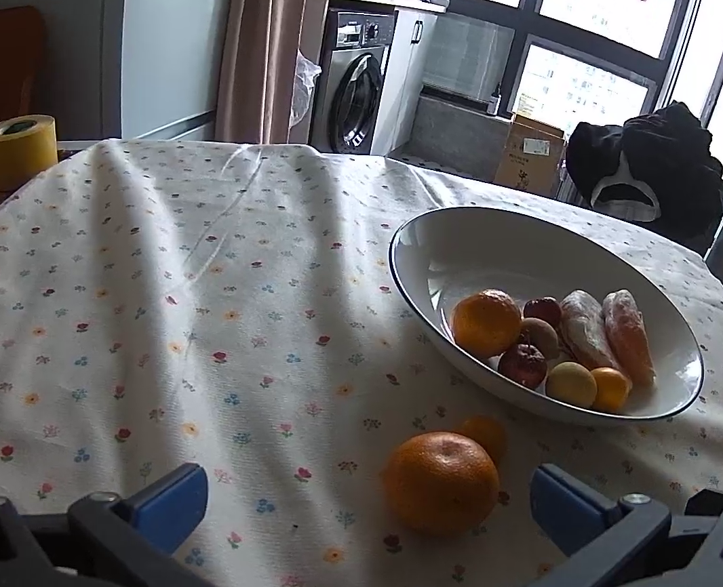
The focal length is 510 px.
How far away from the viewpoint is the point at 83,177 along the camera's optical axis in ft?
1.26

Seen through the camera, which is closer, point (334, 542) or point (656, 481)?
point (334, 542)

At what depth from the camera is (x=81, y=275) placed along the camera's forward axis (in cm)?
28.2

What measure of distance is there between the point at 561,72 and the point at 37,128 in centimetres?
276.2

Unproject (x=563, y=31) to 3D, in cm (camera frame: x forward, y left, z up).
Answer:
(231.5, -107.0, 144.9)

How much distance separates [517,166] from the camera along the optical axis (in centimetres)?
239.2

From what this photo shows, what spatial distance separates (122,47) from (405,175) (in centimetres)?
65.3

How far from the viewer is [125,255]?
0.29 meters

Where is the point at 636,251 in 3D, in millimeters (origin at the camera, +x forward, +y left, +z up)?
(475, -288, 51)

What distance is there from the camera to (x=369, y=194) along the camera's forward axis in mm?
445

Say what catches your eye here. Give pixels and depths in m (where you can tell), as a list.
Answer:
- large orange (439, 482): 0.170 m
- smaller orange (483, 433)
- white bowl (472, 235): 0.349 m
- flowered tablecloth (119, 330): 0.244 m

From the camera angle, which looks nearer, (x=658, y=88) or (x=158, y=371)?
(x=158, y=371)

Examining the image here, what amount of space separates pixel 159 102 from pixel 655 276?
945 mm

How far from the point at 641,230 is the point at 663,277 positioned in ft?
0.42

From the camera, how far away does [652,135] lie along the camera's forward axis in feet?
3.48

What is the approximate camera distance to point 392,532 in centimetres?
18.3

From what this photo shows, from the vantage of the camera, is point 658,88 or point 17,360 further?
point 658,88

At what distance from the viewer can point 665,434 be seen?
25.3cm
